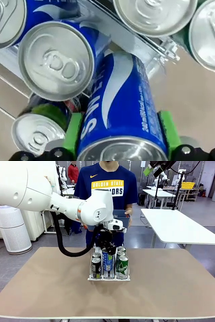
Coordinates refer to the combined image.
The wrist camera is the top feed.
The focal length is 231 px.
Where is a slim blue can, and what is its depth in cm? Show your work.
Location: (114, 106)
Edges: (82, 122), (160, 125)
Size in pixels = sqrt((160 - 82)^2 + (125 - 122)^2) = 78 px
Physical size: about 4.4 cm
Distance from the camera = focal length * physical size / size in pixels = 231 * 4.4 / 78 = 13.0 cm
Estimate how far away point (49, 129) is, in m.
0.175
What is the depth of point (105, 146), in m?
0.102
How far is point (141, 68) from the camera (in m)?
0.198
